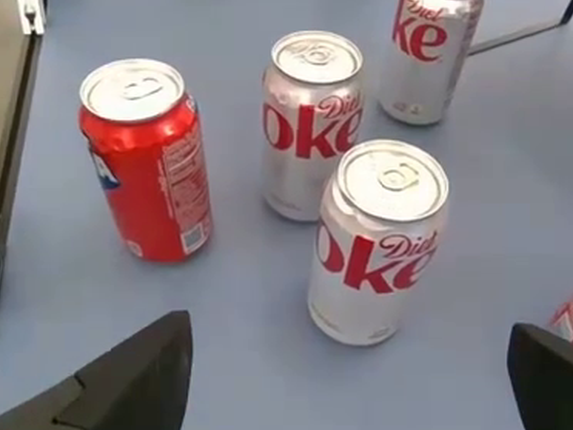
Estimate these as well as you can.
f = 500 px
Where's the silver-topped can at [439, 5] relative to the claw, left or right?
=> Right.
Where's the red can at [139, 113] relative to the claw, left or right?
=> Left.
Where's the silver Diet Coke can at [385, 199] relative to the claw, left or right?
=> Right.
